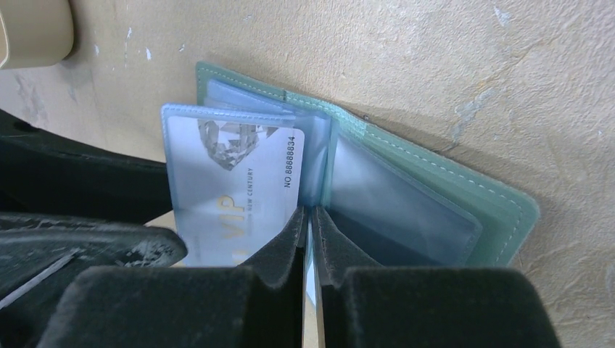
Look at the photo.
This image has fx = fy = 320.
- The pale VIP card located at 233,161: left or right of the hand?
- left
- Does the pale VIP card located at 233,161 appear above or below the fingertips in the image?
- above
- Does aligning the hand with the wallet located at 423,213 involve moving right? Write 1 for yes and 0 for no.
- 1
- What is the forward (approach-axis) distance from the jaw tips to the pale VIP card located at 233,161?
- 0.6 cm
